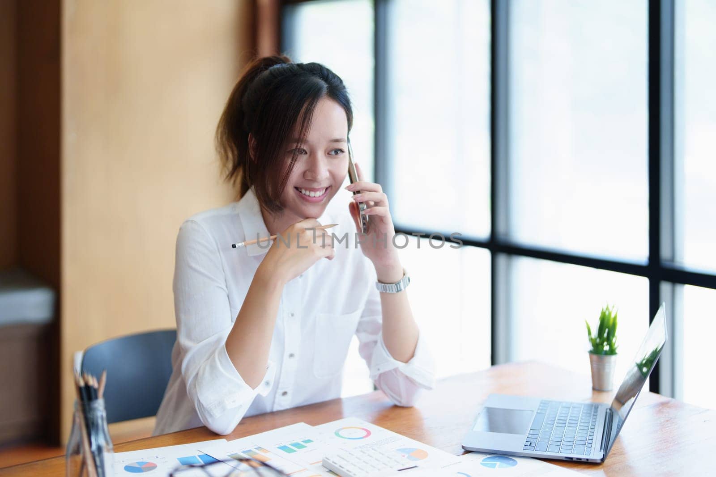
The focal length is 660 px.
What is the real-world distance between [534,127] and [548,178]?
21 cm

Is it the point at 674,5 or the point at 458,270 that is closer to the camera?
the point at 674,5

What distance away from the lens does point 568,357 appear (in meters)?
2.50

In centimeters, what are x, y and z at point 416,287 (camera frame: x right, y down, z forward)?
(29, 24, 323)

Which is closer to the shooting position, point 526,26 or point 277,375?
point 277,375

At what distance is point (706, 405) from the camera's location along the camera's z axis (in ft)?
6.75

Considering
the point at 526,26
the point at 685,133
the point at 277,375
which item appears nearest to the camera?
the point at 277,375

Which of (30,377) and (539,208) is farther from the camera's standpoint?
(30,377)

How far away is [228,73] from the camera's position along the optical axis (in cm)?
362

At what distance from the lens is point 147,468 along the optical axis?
1122 millimetres

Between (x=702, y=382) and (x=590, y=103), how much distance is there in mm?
999

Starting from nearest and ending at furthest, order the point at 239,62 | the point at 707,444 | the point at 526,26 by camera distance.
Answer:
1. the point at 707,444
2. the point at 526,26
3. the point at 239,62

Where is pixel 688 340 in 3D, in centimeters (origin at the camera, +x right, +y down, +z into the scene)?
(104, 32, 209)

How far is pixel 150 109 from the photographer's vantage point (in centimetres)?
335

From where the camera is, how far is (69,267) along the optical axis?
3.14 metres

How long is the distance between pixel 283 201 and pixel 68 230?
1.97 m

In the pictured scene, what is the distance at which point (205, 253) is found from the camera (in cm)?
152

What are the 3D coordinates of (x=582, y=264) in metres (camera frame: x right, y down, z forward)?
(0.80, 0.09, 2.34)

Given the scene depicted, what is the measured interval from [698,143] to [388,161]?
1623 mm

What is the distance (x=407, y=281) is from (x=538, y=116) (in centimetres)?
122

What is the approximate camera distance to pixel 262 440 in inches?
50.1

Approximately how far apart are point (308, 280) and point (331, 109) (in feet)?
1.41

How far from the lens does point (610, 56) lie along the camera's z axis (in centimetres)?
226
